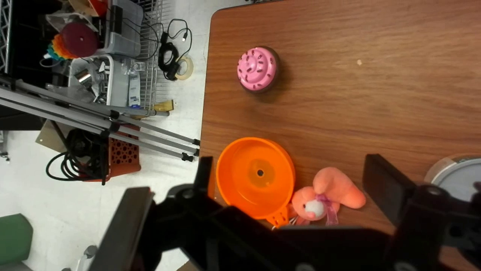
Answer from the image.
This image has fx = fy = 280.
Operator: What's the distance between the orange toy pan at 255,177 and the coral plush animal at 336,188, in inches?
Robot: Roughly 3.7 in.
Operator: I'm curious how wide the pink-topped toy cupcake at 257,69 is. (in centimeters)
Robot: About 4.2 cm.
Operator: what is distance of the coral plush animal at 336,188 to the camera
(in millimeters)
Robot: It's 257 mm away.
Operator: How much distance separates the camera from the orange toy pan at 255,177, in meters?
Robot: The camera is 0.315 m from the orange toy pan at 255,177.
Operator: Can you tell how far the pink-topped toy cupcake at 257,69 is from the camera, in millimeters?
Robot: Roughly 274 mm.
